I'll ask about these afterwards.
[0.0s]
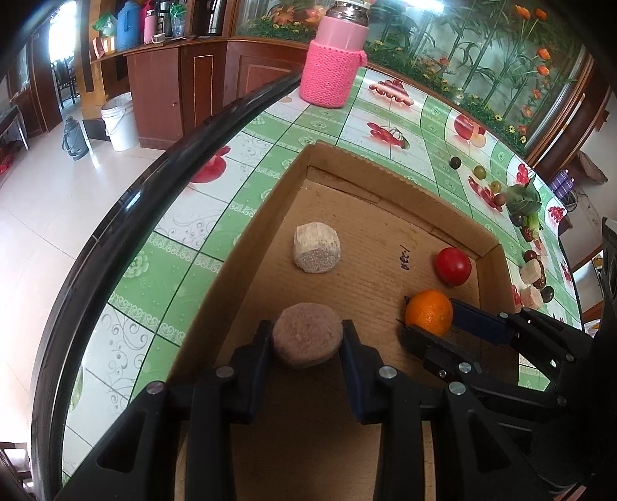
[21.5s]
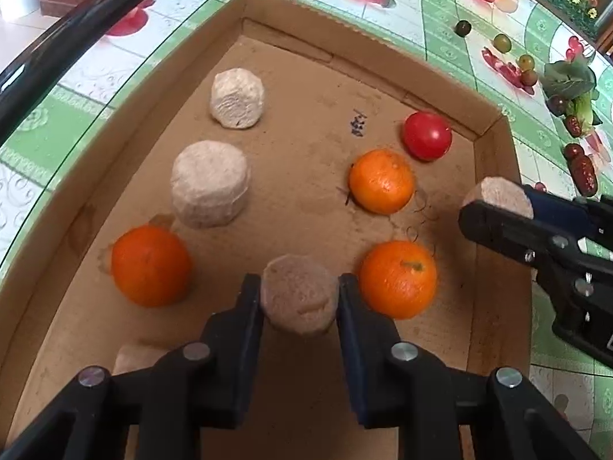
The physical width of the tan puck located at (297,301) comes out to 2cm.
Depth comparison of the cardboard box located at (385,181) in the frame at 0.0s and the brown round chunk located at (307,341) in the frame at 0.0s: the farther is the cardboard box.
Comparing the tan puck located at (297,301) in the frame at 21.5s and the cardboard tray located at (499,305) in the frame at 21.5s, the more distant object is the cardboard tray.
